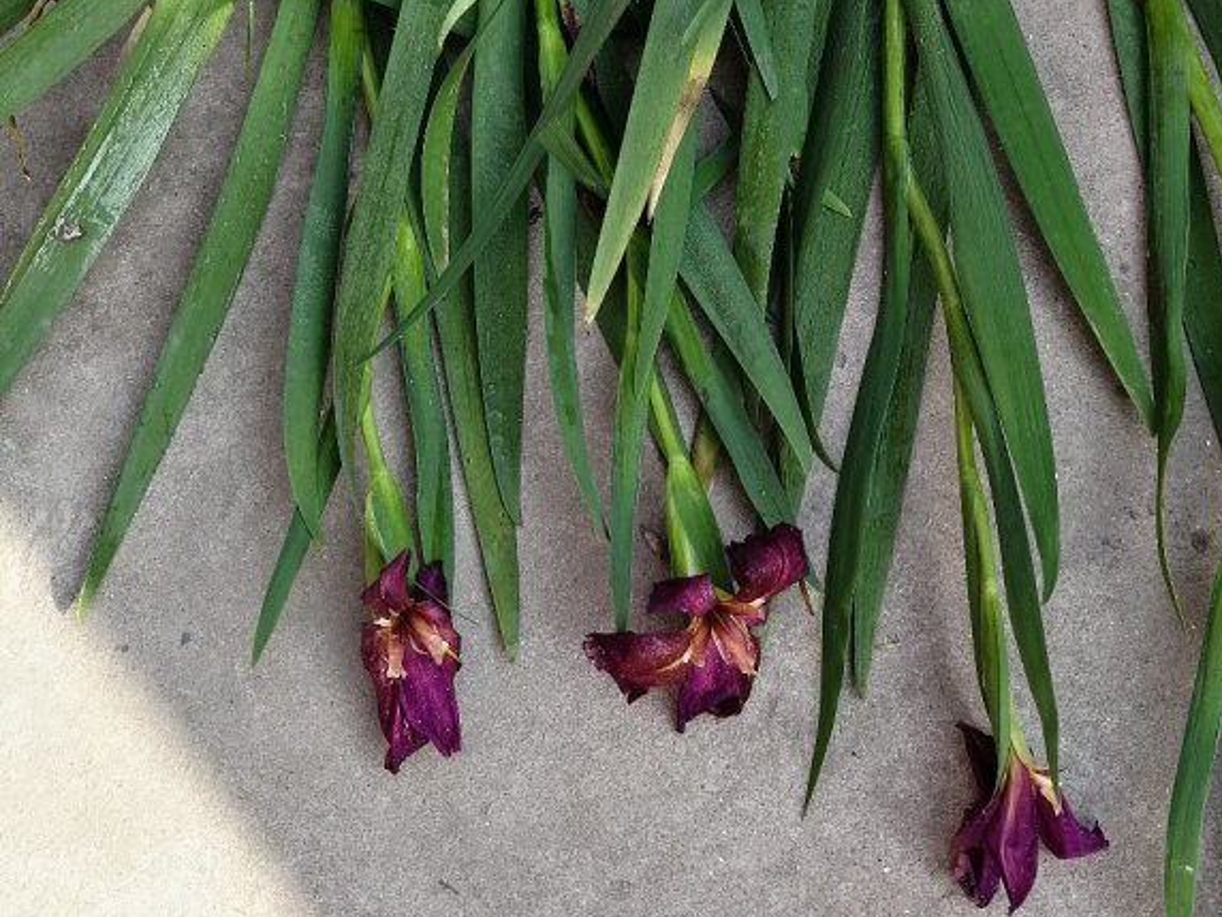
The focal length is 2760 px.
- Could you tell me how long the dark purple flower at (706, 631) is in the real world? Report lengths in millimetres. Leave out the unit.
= 91
